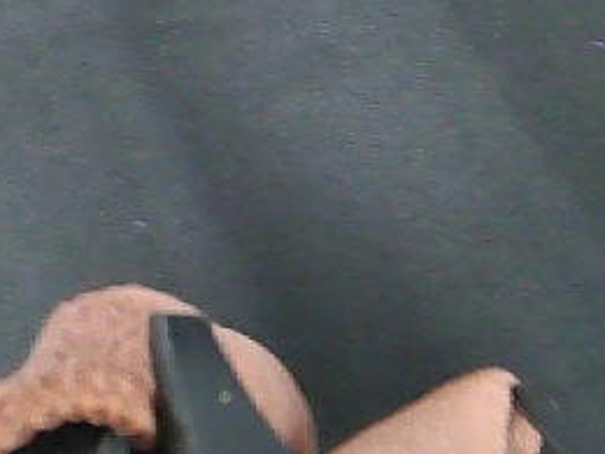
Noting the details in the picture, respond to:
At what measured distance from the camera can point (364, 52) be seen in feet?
1.977

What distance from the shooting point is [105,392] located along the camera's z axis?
0.319 feet

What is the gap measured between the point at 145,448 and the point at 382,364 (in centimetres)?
45.7

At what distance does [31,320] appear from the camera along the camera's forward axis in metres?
0.540

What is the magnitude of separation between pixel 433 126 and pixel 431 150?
0.042ft

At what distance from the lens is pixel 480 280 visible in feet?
1.860

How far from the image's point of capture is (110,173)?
568 mm

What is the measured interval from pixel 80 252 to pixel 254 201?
0.293ft

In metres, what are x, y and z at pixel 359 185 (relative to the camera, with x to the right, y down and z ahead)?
(0.028, -0.021, 0.578)

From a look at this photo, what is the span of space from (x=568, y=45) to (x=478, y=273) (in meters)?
0.135

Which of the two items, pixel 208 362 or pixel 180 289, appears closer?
pixel 208 362

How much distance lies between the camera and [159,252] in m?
0.557

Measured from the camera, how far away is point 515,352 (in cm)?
55.7

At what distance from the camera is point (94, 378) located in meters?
0.100

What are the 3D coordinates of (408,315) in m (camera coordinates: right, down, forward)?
(0.048, 0.040, 0.558)

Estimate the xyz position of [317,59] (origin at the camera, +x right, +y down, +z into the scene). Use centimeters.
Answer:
(0.8, -8.7, 59.9)

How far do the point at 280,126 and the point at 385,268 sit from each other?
0.088 meters

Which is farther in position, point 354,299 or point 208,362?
point 354,299

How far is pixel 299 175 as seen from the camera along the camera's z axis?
1.892ft

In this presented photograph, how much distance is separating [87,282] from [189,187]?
7.0 centimetres
